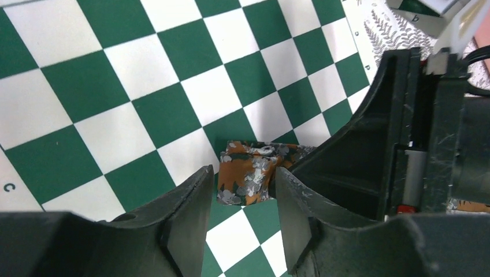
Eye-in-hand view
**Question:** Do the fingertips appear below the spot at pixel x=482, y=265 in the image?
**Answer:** No

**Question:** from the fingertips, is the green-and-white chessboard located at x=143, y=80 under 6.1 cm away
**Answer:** No

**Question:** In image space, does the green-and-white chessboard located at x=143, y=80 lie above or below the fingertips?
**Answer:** Above

